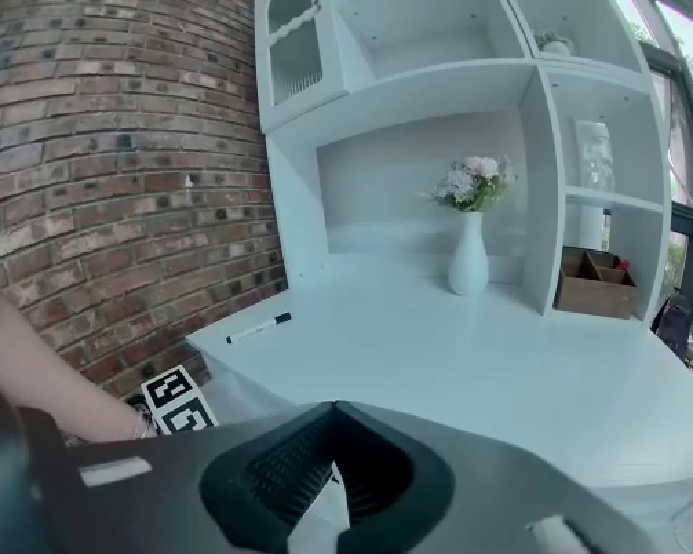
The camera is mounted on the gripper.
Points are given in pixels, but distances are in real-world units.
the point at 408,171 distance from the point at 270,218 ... 53.6 cm
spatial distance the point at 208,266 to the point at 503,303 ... 79.7 cm
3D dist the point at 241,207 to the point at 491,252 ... 85.3 cm
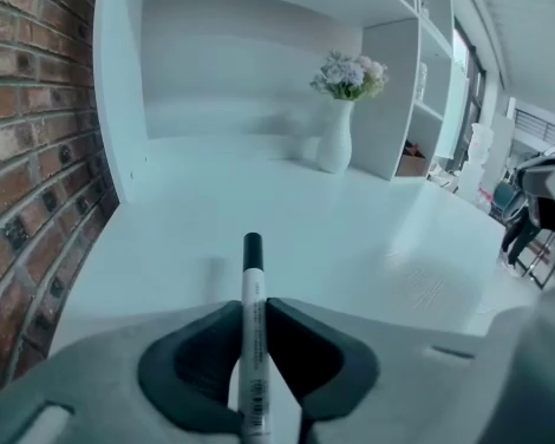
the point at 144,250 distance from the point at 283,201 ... 23.2 cm
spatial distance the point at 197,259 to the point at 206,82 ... 54.4 cm
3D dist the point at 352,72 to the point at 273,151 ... 31.7 cm
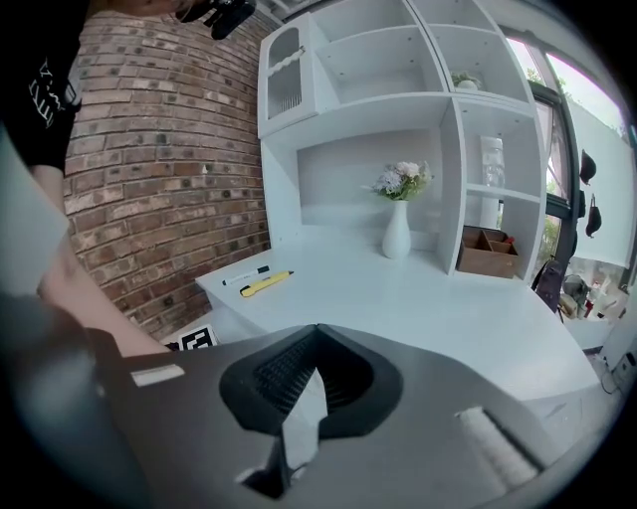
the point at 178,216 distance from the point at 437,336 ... 79.2 cm
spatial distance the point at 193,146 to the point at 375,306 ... 80.3 cm
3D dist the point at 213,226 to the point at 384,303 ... 67.6 cm
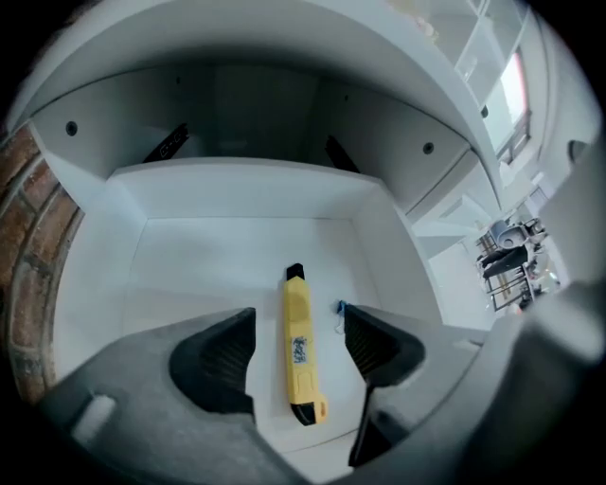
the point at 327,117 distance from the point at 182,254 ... 46.5 cm
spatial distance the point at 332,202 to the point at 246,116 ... 52.6 cm
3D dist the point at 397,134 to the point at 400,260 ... 17.1 cm
